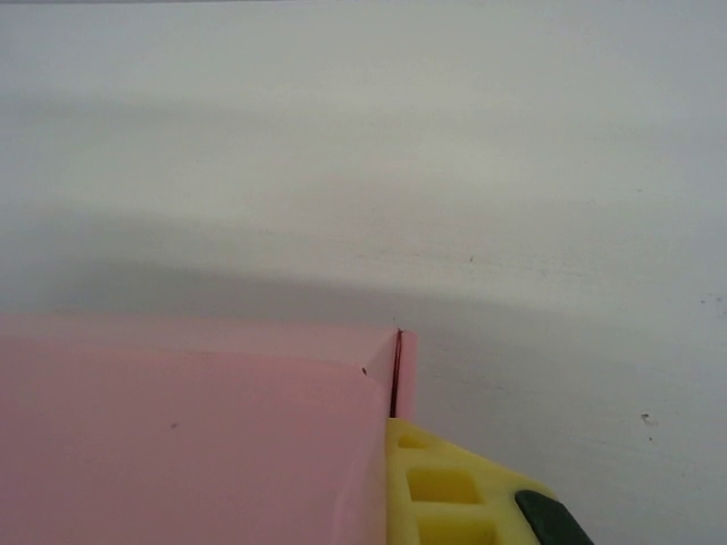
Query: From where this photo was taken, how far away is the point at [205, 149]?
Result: about 28.8 cm
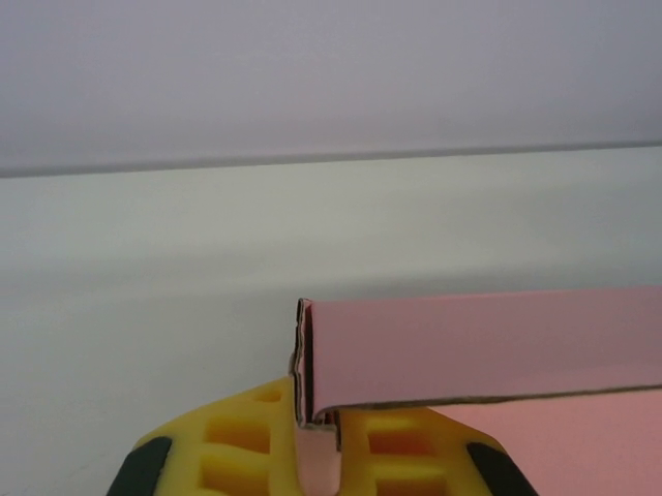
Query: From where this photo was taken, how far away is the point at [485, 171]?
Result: about 50.7 cm
